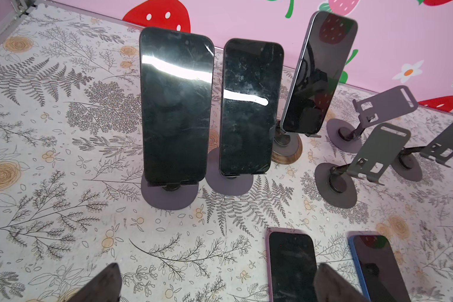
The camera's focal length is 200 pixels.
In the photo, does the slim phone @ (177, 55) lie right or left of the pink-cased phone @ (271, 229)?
left
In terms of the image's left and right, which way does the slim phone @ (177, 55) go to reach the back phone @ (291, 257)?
right
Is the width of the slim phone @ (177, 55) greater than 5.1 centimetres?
Yes
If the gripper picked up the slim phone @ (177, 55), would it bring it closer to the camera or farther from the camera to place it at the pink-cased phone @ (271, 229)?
farther
